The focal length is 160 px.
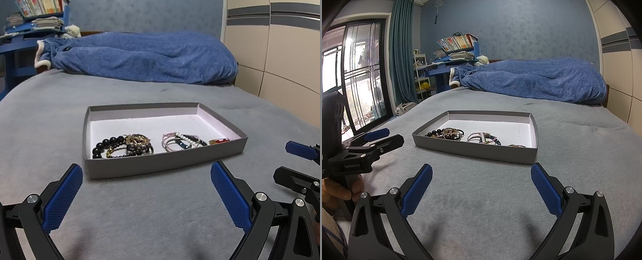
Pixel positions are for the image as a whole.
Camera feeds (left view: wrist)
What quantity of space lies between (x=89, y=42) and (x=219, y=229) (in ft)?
4.327

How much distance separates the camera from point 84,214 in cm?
14.4

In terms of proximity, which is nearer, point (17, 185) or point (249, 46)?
point (17, 185)

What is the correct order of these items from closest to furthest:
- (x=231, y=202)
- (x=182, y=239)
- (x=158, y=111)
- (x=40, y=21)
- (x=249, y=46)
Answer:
(x=231, y=202) < (x=182, y=239) < (x=158, y=111) < (x=40, y=21) < (x=249, y=46)

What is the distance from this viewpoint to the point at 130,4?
4.368 ft

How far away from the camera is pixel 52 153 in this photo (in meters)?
0.219

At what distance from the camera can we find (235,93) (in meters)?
0.876

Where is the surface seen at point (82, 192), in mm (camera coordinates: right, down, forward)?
(-93, 79, 170)

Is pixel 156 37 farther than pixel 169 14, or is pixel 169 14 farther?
pixel 169 14

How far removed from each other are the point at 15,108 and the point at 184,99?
58.7 centimetres

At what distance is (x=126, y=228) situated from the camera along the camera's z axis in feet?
0.463

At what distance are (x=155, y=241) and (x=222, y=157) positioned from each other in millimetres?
198

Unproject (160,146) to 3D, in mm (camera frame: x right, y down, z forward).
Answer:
(2, 31, 289)

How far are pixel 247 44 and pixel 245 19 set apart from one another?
1.108 ft

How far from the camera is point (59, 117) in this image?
0.334 metres

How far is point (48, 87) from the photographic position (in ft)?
1.667

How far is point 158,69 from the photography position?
3.112 feet

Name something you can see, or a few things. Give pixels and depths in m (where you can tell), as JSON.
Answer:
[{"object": "blue blanket", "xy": [141, 57], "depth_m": 0.916}, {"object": "wardrobe", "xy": [284, 33]}, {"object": "shallow grey box", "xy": [163, 165], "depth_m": 0.222}, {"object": "black bead bracelet", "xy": [105, 145]}]
